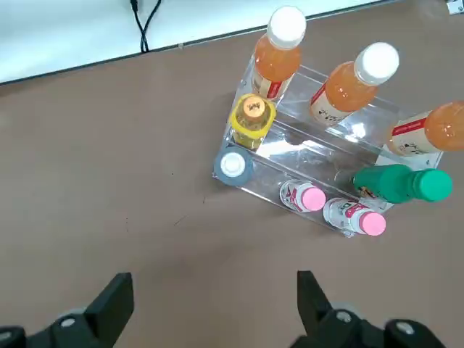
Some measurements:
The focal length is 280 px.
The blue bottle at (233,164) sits 0.455 m from the camera.
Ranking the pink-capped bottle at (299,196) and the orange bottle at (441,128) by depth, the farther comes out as the pink-capped bottle.
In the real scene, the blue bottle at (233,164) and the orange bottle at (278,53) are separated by 0.187 m, point to point.
